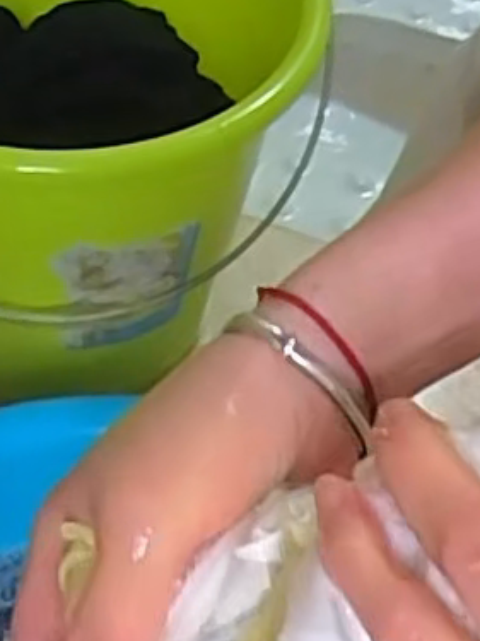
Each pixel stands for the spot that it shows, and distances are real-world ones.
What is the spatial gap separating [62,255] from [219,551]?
13.08 inches

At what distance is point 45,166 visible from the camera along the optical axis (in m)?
0.50

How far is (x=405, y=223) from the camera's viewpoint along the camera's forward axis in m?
0.31

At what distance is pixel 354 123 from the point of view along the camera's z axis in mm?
1059

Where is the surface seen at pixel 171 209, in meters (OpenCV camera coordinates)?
(-0.038, -0.062, 0.576)

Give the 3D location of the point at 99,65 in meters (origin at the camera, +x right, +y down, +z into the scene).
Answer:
(-0.086, -0.157, 0.630)

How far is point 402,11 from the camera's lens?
107.0 cm

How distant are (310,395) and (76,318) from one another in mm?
360

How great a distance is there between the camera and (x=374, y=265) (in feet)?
0.99

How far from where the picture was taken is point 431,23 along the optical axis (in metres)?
1.07

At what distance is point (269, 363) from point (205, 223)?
13.09 inches

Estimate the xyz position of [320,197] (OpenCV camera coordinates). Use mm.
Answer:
(70, -107, 906)

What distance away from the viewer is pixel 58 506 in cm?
29.3

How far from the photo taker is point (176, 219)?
0.59m

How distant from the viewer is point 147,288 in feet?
2.08

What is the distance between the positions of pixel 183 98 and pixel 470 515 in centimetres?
48.5
